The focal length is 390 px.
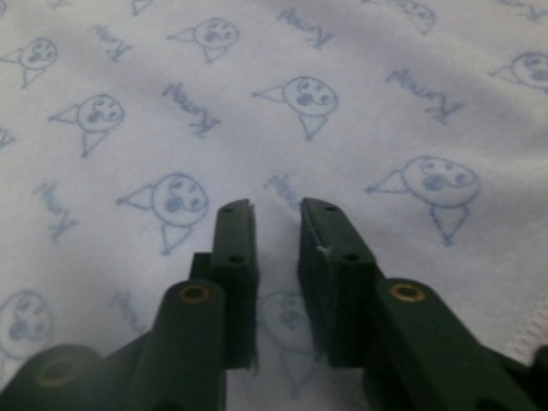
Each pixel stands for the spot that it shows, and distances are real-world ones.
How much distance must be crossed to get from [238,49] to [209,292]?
15.1 cm

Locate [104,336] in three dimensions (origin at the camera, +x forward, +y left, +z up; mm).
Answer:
(114, 52, -40)

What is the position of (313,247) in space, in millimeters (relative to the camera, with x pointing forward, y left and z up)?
(91, -9, -10)

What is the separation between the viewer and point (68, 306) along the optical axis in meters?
0.127

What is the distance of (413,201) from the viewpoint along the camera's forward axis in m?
0.135

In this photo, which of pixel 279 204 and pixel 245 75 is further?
pixel 245 75

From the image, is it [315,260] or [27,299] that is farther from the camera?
[27,299]

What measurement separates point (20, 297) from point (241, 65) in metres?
0.137

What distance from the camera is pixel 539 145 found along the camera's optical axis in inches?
5.48

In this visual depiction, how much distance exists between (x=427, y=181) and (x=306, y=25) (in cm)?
10.1

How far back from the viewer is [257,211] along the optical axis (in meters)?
0.138

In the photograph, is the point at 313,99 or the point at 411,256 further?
the point at 313,99

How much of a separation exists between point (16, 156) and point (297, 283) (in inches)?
5.74

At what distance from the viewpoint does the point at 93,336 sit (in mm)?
115

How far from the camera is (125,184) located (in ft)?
0.514

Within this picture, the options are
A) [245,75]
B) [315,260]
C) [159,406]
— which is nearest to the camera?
[159,406]

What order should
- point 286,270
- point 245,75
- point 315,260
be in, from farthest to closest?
1. point 245,75
2. point 286,270
3. point 315,260

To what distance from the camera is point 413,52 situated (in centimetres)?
17.7

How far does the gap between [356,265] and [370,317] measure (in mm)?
10

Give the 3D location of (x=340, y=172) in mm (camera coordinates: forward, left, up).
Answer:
(152, -25, 13)

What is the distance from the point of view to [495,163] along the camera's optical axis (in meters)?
0.140

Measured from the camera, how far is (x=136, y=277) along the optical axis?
0.129 m
